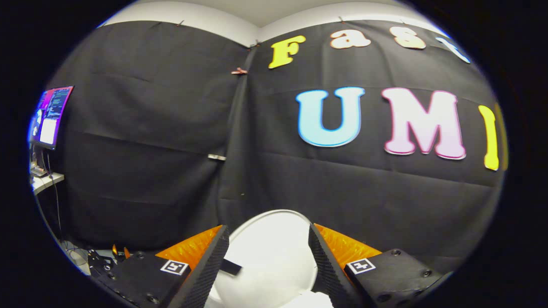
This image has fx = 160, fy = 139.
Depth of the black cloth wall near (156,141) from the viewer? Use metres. ~0.704 metres
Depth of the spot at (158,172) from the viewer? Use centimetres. ~73.1 centimetres
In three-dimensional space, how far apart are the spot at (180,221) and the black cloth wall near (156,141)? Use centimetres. ~59.5 centimetres
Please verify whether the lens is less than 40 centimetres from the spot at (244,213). no
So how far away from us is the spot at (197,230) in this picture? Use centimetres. ~92.3 centimetres
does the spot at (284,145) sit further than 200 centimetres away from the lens no
